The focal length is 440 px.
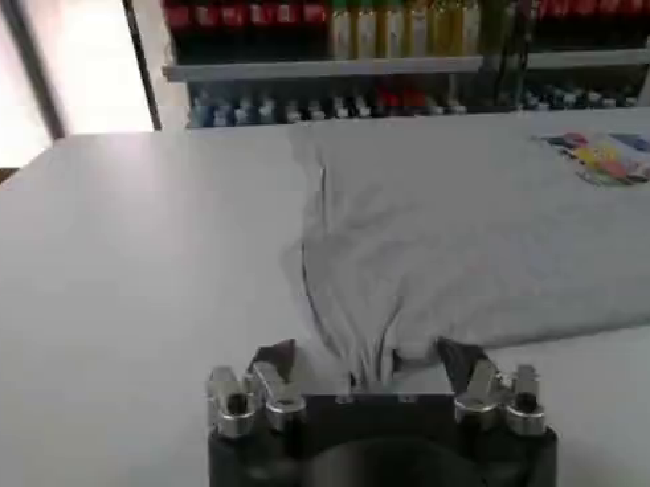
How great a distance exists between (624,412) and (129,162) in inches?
18.06

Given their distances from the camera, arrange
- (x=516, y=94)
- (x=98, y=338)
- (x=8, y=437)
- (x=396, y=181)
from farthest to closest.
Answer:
(x=516, y=94) > (x=396, y=181) > (x=98, y=338) > (x=8, y=437)

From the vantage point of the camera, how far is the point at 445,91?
4.798 feet

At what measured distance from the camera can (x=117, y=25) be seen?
67.48 inches

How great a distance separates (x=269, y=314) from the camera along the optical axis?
25.3 centimetres

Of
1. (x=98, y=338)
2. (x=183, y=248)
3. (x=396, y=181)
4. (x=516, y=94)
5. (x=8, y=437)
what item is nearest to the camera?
(x=8, y=437)

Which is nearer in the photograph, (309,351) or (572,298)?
(309,351)

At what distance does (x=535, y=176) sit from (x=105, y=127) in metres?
1.95

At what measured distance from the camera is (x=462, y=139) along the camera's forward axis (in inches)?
18.96

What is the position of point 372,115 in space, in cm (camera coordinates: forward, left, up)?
(133.3, -14.6, 38.9)

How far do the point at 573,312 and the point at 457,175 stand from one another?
19.5 centimetres

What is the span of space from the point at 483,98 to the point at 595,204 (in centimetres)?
102.8

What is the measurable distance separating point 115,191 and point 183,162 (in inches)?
3.06

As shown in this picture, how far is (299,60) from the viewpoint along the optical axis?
1194 mm

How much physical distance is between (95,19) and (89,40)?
0.09 metres

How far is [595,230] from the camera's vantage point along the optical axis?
0.32 meters

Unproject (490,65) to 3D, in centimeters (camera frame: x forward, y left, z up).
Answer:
(119.5, -46.0, 49.4)

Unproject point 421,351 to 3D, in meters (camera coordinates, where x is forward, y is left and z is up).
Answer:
(0.219, -0.049, -0.055)

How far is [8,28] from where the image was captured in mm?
1666

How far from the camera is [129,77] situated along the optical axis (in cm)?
181.3

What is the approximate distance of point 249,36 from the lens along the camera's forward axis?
1.19m

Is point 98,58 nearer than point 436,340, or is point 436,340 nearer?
point 436,340

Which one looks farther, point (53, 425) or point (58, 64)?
point (58, 64)
